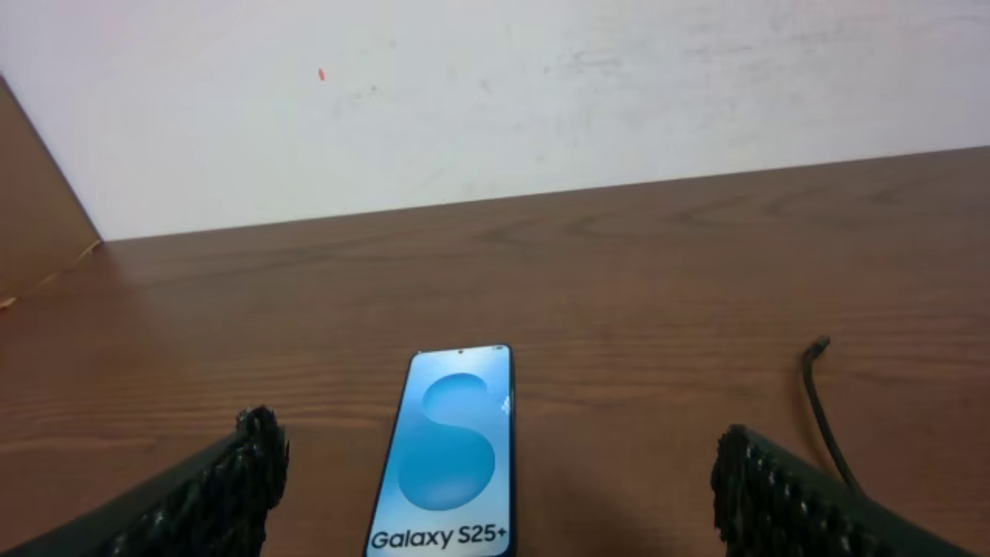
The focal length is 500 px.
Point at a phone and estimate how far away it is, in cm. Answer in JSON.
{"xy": [444, 503], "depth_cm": 26.1}
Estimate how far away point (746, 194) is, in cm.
54.7
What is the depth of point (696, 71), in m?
0.54
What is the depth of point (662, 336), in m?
0.36
